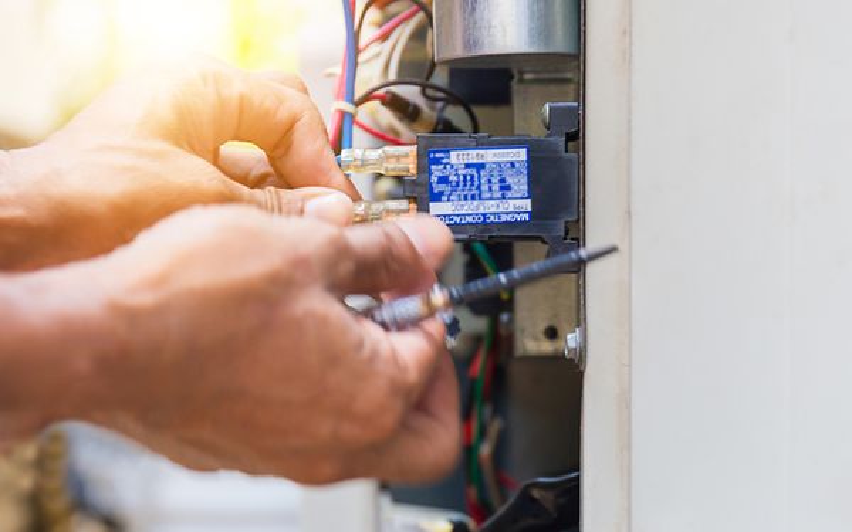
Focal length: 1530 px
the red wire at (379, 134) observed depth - 72.1 centimeters
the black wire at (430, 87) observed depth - 68.6 centimeters
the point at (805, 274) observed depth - 53.1 centimeters
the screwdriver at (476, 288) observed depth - 52.7 centimeters
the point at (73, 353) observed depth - 45.9 centimeters
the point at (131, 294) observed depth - 46.8 centimeters
